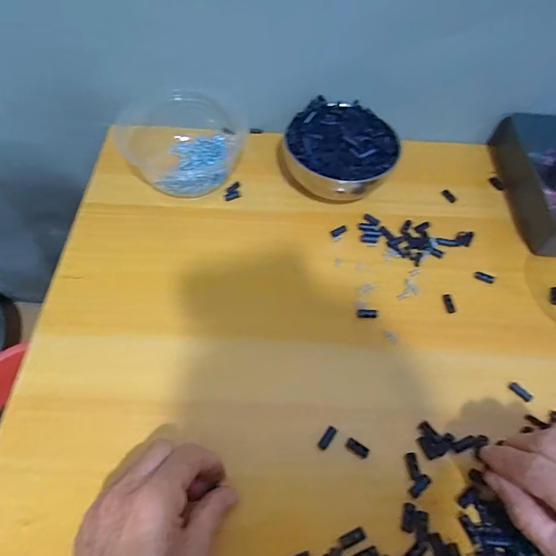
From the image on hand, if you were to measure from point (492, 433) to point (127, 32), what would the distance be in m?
0.729

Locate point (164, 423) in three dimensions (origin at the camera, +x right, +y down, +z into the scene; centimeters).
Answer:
(-9.1, 11.7, 32.7)

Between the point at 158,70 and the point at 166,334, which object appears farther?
the point at 158,70

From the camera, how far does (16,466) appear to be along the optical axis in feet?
0.983

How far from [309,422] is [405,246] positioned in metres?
0.215

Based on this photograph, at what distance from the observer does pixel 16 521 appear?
286mm

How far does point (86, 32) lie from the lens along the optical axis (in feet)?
2.034

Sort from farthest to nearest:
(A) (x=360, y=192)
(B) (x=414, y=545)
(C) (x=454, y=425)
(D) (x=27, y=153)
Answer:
(D) (x=27, y=153)
(A) (x=360, y=192)
(C) (x=454, y=425)
(B) (x=414, y=545)

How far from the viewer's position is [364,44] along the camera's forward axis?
60.9 cm

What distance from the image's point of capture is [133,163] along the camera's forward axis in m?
0.466

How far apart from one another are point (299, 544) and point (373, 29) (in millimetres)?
637

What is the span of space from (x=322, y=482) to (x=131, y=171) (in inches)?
14.51

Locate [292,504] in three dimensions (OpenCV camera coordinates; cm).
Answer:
(1.1, 16.5, 29.8)

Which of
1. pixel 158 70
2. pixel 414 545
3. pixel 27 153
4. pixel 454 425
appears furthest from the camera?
pixel 158 70

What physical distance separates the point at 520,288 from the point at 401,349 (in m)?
0.150

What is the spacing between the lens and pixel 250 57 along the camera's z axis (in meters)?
0.690

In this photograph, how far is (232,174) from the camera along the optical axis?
47.5 cm

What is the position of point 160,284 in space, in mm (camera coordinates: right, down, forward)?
(-111, 6, 386)

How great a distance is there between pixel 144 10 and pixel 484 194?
577 mm

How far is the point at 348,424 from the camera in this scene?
329 millimetres

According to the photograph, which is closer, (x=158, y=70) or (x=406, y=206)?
(x=406, y=206)

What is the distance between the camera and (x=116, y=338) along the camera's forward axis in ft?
1.172

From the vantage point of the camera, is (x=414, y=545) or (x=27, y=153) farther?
(x=27, y=153)
